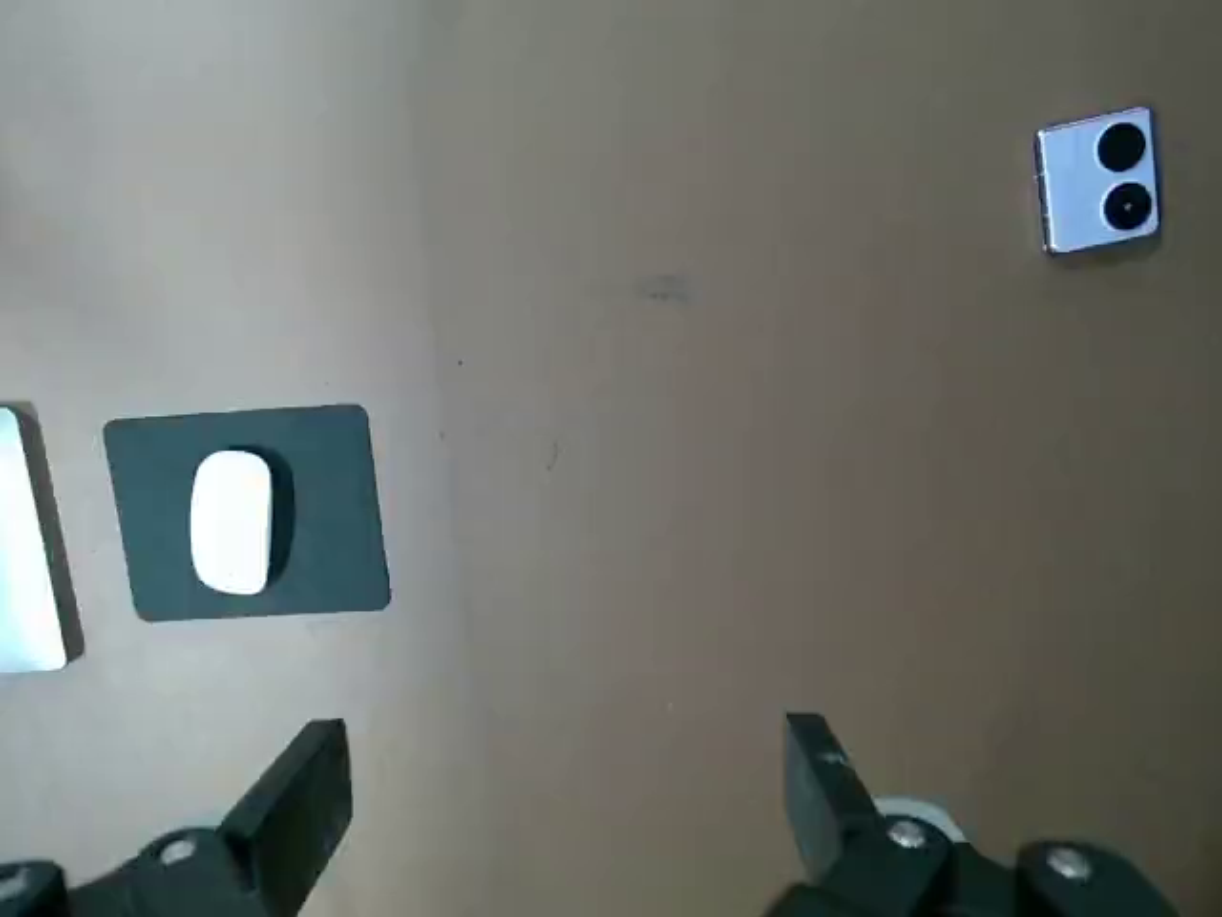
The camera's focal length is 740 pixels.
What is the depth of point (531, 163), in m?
0.532
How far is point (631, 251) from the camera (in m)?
0.540
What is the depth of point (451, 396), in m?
0.560
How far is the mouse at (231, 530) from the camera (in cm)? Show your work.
True span: about 11.0 cm
Edge pixels: (231, 449), (231, 593)
Span in pixels = 593 - 449 = 144 px
Depth = focal length * true span / span in pixels = 740 * 11.0 / 144 = 56.5 cm
